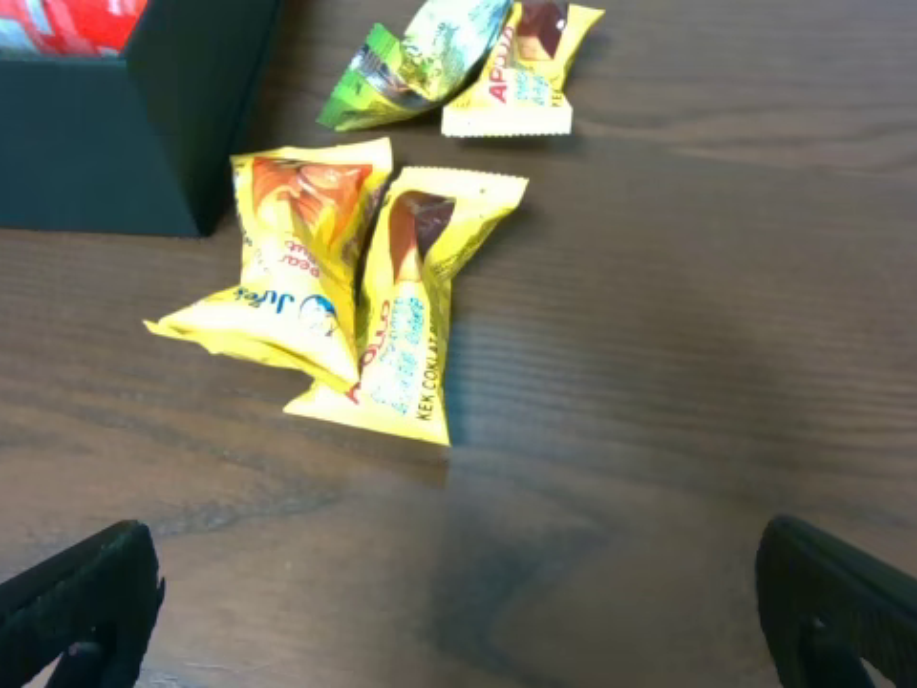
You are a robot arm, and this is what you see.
**Question:** In which horizontal direction must the red cylindrical can at (52,27) be translated to be centred in the frame?
**Answer:** Right.

**Question:** From the green packet at (404,75), is the gripper toward the left or right edge of the image?
**Answer:** Right.

